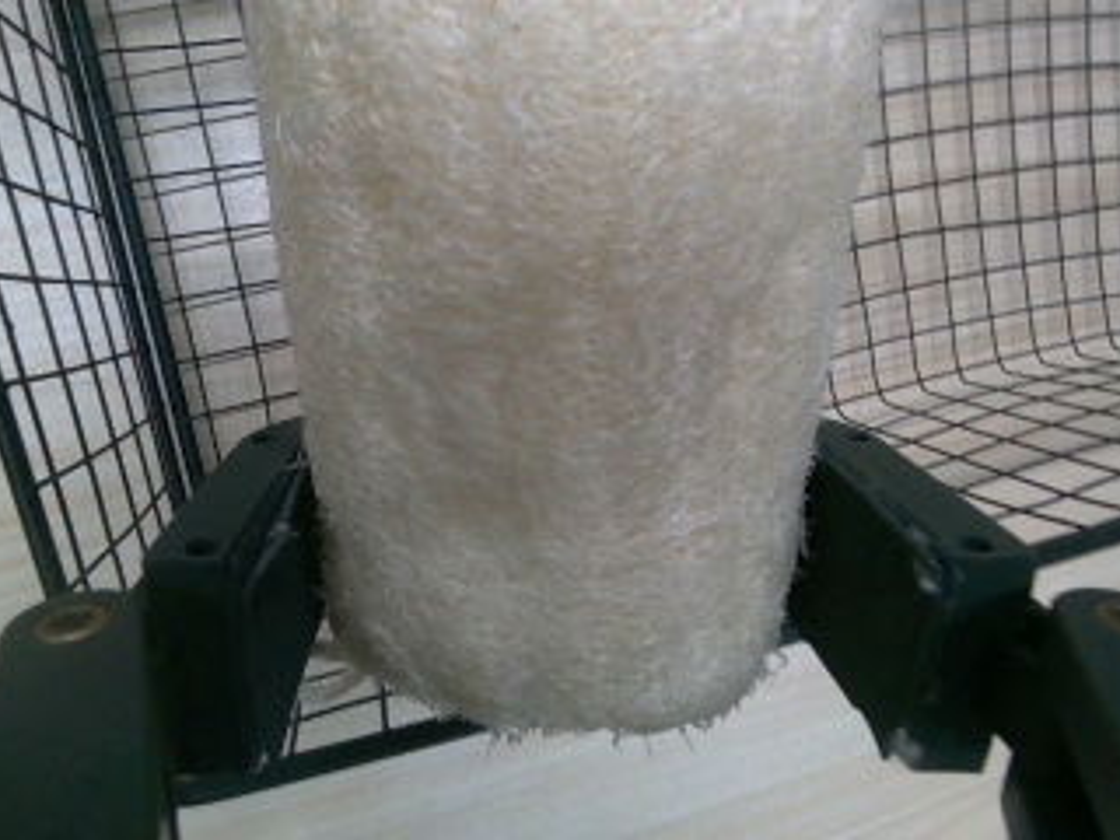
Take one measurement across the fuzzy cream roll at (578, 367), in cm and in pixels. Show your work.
Real size ≈ 4.6 cm
Endpoints: (299, 367), (827, 367)
Size in pixels = 827 - 299 = 528 px
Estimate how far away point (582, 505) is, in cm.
6.1
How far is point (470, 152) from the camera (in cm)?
5.2
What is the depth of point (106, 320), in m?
0.163
